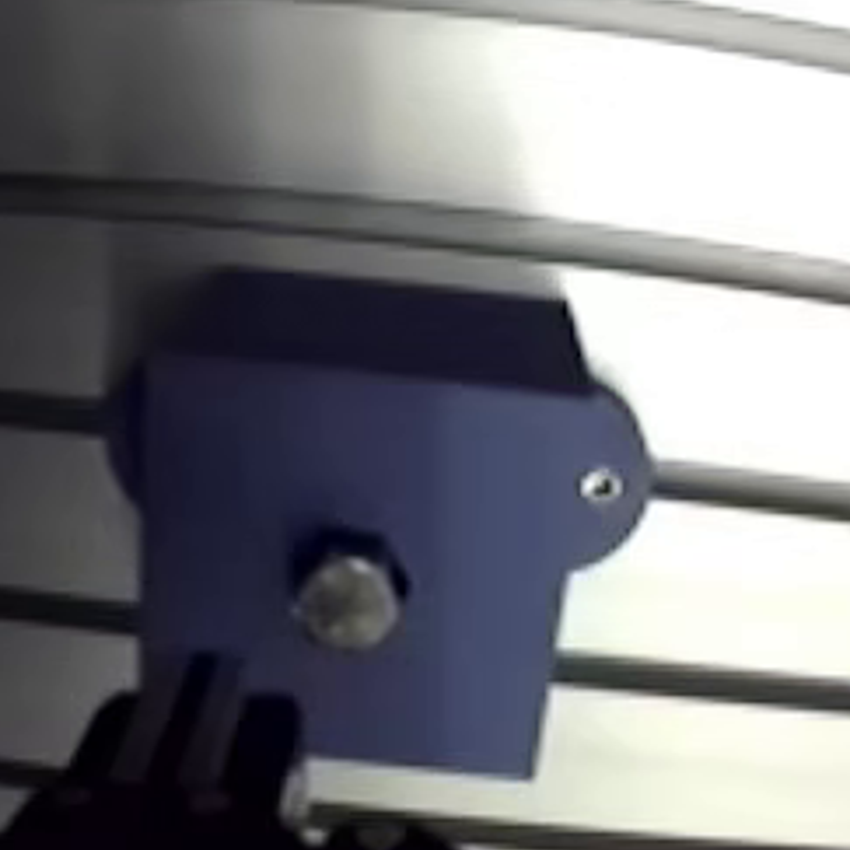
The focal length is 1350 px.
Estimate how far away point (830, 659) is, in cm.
31.4
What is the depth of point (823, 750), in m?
0.33
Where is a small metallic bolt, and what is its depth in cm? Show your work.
Position in the image: (351, 599)
Edges: (298, 585), (397, 618)
Apparent size = √((397 − 298)² + (618 − 585)²) = 104 px
Real size ≈ 1.7 cm
Depth = focal length × real size / apparent size = 1350 × 1.7 / 104 = 22.1 cm
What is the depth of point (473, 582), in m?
0.23
